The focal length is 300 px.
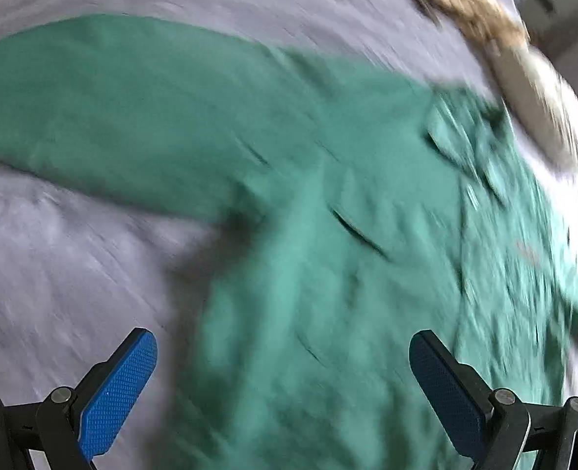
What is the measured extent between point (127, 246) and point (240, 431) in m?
0.144

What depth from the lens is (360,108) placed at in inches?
10.97

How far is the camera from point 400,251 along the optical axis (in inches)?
10.02

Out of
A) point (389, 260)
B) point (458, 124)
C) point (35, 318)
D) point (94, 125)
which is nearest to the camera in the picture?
point (35, 318)

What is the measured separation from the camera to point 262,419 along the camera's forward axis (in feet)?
0.569

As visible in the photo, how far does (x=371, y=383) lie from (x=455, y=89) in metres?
0.377

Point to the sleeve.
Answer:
(91,109)

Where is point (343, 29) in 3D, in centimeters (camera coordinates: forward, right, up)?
(31.3, 7.2, 25.9)

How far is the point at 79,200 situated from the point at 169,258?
81 millimetres

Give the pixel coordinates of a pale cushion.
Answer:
[547, 115]

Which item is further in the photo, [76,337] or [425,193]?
[425,193]

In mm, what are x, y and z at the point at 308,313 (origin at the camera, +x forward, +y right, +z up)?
(210, 14, -56)

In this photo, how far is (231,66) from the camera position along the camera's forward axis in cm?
24.3

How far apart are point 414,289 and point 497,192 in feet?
0.698

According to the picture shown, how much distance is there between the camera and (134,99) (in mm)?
205

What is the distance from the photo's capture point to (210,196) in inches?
8.26

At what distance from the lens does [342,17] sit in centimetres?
32.3

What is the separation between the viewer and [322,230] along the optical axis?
0.232 m
